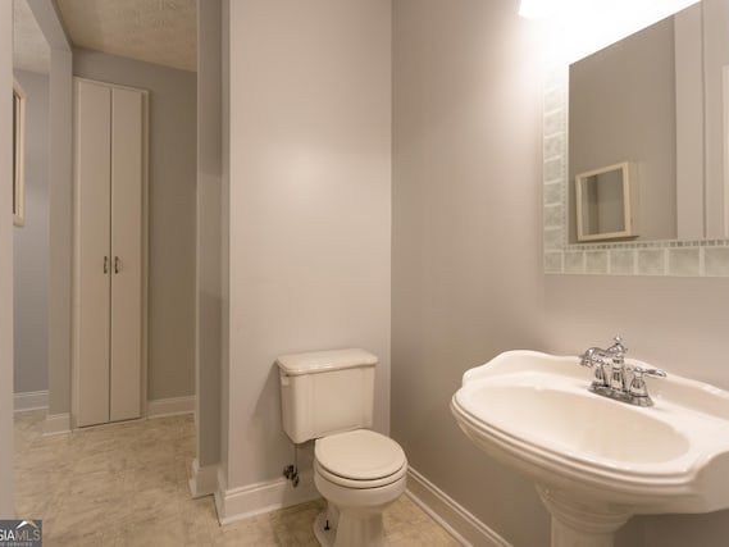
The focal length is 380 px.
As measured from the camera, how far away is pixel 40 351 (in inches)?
121

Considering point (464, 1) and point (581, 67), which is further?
point (464, 1)

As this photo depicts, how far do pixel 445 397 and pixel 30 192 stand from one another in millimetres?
3506

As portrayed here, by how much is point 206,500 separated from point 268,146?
69.5 inches

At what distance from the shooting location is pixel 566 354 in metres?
1.21

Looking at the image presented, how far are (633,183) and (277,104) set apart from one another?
151cm

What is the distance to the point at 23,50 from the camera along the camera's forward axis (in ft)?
9.12

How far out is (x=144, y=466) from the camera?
7.25 feet

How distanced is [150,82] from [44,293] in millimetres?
1884

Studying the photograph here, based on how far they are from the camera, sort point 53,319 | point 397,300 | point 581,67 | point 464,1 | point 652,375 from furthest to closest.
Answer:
point 53,319, point 397,300, point 464,1, point 581,67, point 652,375

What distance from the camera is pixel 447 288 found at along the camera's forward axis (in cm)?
169

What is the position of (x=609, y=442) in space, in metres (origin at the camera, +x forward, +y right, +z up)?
(0.97, 0.64, -0.44)

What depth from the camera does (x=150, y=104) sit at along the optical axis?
2921 millimetres

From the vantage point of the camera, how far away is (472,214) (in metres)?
1.56

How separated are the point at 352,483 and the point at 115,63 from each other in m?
3.30

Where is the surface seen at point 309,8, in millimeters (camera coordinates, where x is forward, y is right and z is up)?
(1885, -273, 1324)

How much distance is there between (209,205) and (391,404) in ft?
4.74

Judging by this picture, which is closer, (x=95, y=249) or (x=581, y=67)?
(x=581, y=67)

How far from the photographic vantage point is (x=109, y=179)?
2746 millimetres

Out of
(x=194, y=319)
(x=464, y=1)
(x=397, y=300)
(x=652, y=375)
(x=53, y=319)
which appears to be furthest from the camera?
(x=194, y=319)

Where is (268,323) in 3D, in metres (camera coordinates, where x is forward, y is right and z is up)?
(1.81, -0.46, -0.24)

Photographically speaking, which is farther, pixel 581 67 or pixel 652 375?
pixel 581 67

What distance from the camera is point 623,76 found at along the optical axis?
1070 mm
